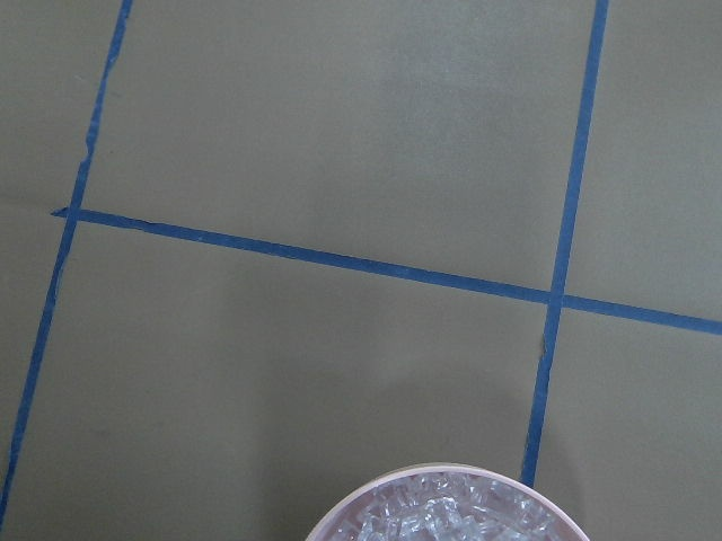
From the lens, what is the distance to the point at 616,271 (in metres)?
0.406

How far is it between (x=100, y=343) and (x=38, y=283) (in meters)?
0.075

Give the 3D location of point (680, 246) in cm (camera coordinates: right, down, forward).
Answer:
(24.8, -1.8, 40.5)

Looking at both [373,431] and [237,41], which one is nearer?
[373,431]

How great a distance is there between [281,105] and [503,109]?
0.184m

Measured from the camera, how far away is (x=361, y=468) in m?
0.404

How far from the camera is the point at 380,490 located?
0.361m

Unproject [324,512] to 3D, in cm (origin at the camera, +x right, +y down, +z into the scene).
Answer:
(-2.9, 18.8, 40.3)

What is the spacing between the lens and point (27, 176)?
1.468ft

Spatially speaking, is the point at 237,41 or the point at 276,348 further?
the point at 237,41

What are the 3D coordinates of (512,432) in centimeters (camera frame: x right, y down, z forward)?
(11.5, 12.5, 39.9)

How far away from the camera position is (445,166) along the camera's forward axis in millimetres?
424

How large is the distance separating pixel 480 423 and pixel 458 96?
26.3cm

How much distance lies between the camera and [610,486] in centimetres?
39.1

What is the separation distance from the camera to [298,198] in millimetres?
430

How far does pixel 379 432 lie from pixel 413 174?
20.8 centimetres

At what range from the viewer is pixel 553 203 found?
41.5 cm

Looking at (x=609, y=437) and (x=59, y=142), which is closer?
(x=609, y=437)

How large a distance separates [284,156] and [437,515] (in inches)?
11.61

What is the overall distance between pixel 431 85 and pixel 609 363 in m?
0.263

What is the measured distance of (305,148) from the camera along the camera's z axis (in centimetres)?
43.4
